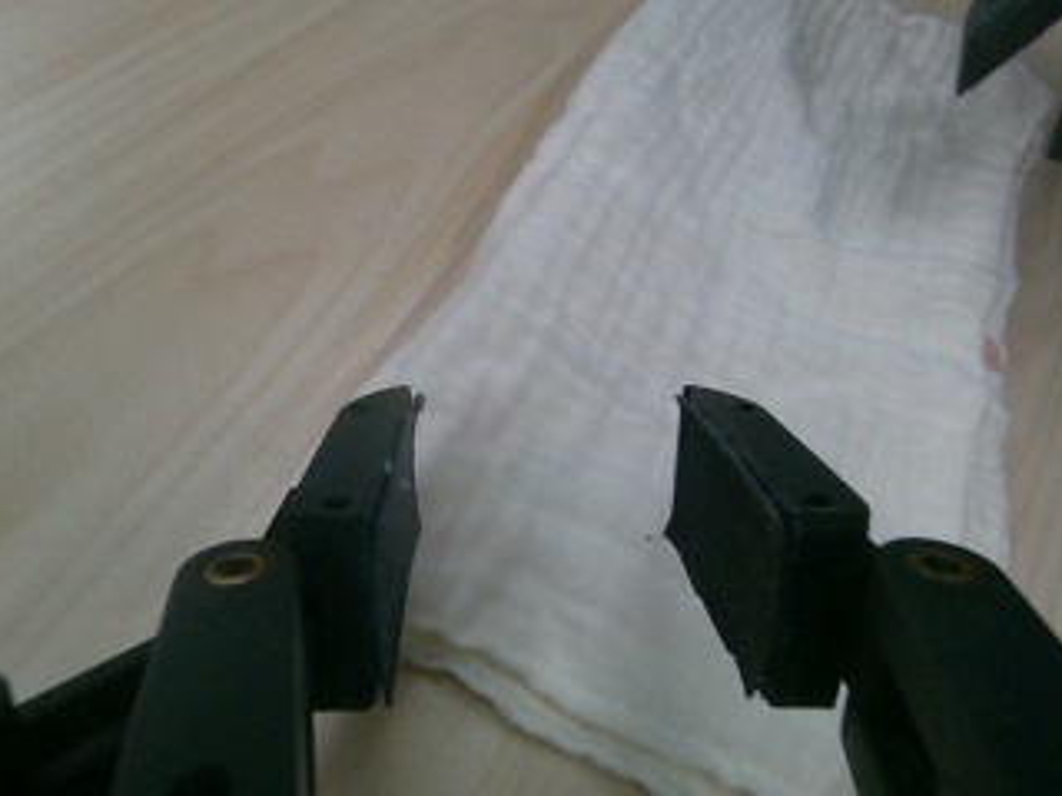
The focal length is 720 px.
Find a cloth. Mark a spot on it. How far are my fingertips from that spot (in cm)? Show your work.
Where the fingertips would meet: at (539, 446), depth: about 11.4 cm
Cloth: at (748, 243), depth: about 20.0 cm
Forward = object depth - fingertip depth = 20.0 - 11.4 = 8.6 cm
Right of the fingertips: about 6.5 cm
Down from the fingertips: about -5.1 cm
Distance = sqrt(forward^2 + right^2 + down^2) = sqrt(8.6^2 + 6.5^2 + (-5.1)^2) = 11.9 cm
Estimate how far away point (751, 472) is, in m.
0.080
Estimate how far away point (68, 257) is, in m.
0.155
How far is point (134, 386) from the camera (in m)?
0.144
